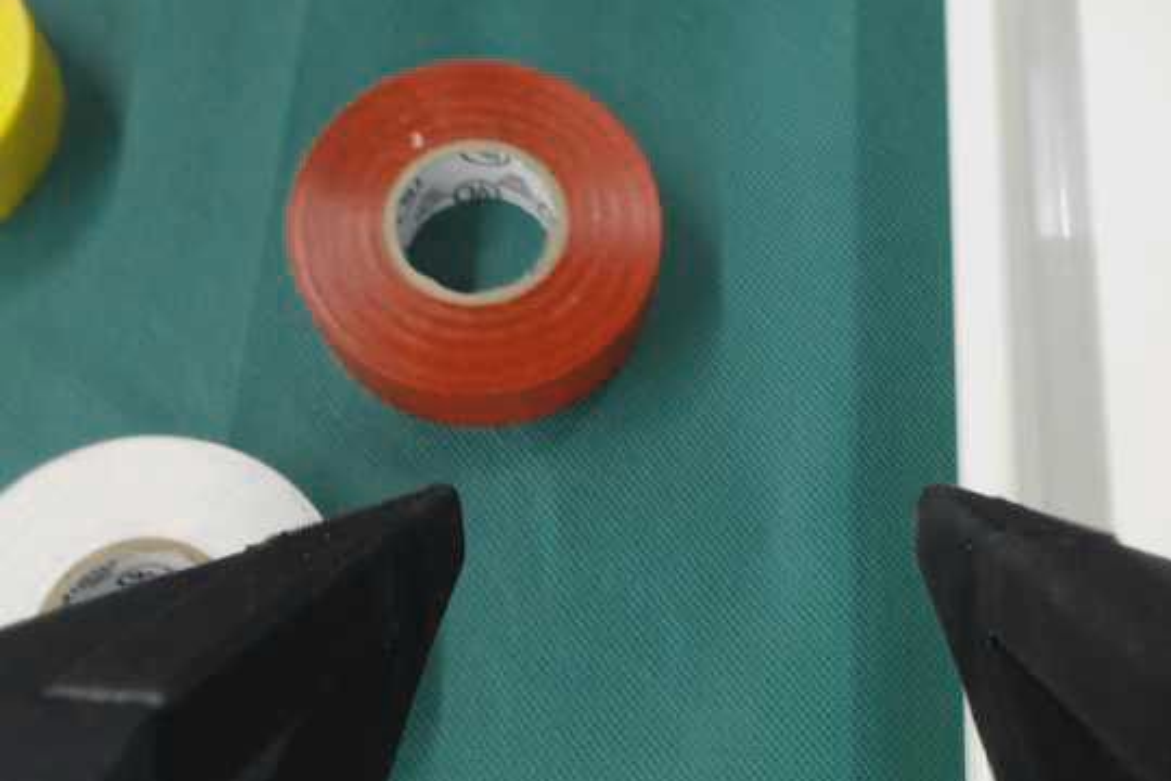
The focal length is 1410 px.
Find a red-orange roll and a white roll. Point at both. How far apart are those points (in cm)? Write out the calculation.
Red-orange roll: pixel (588, 278), depth ≈ 27.6 cm
White roll: pixel (131, 502), depth ≈ 25.5 cm
Difference across the image ≈ 9.2 cm
Depth difference = 27.6 − 25.5 = 2.1 cm
Distance = √(difference across the image² + depth difference²) = √(9.2² + 2.1²) = 9.4 cm
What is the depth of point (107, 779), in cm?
8.0
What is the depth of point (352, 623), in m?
0.12
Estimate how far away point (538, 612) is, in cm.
27.2
